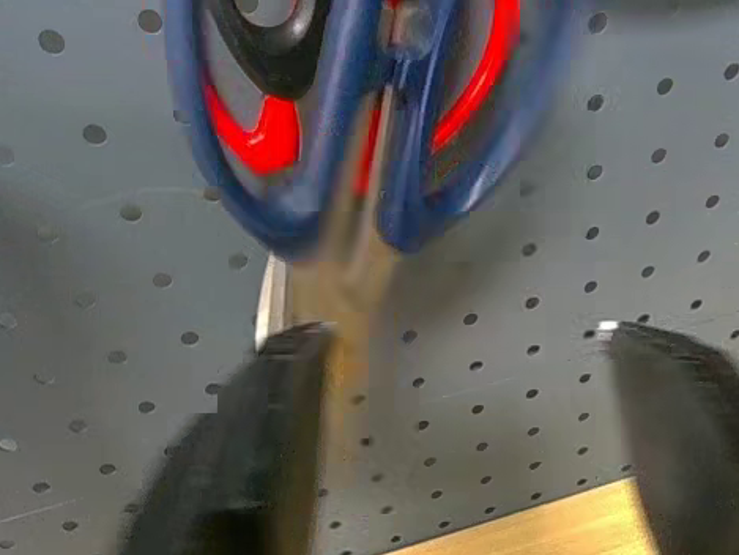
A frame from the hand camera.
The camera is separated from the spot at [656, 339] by 92mm.
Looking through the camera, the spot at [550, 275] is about 226mm away.
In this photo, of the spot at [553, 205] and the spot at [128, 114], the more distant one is the spot at [553, 205].
